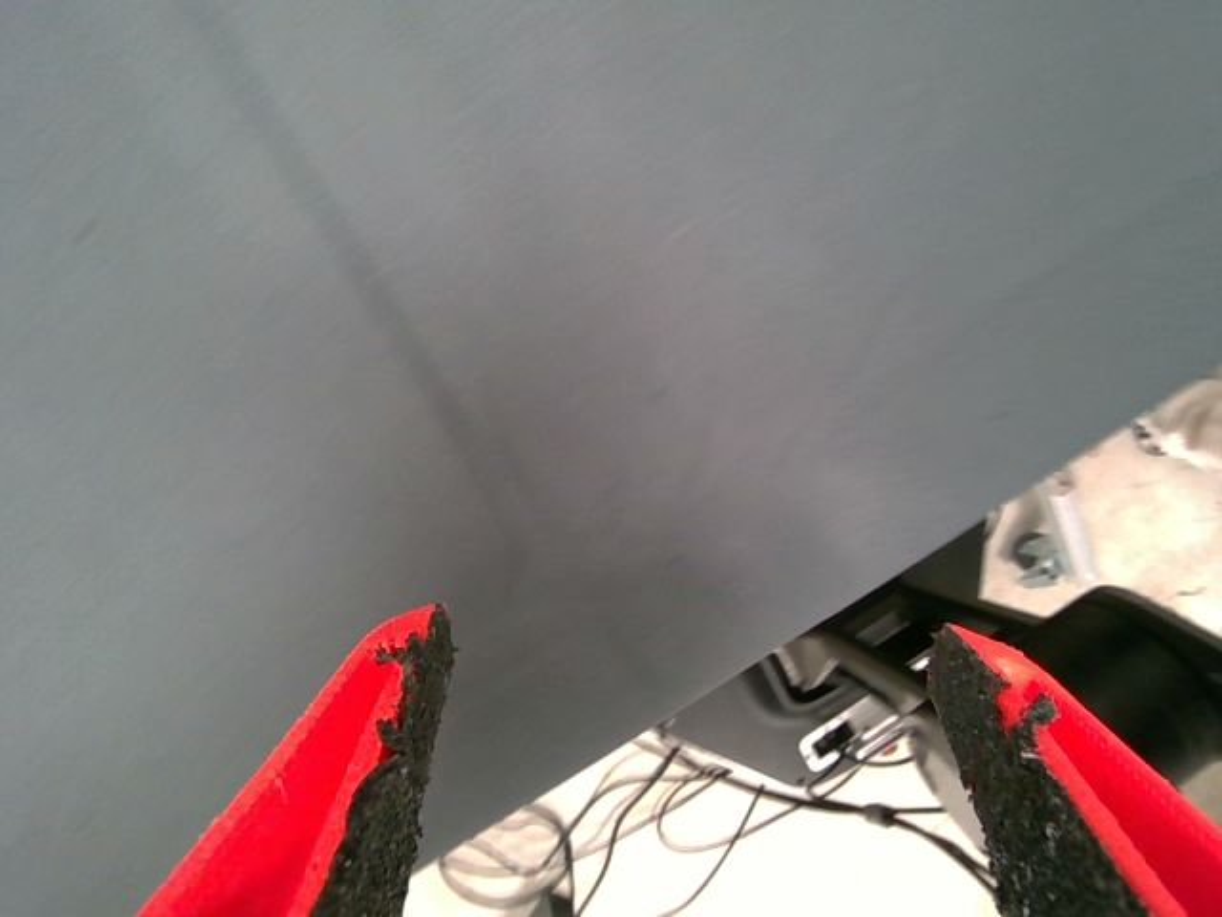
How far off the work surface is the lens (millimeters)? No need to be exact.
181 mm

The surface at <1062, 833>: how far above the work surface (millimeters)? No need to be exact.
135 mm

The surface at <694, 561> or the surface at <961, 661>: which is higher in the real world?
The surface at <961, 661>

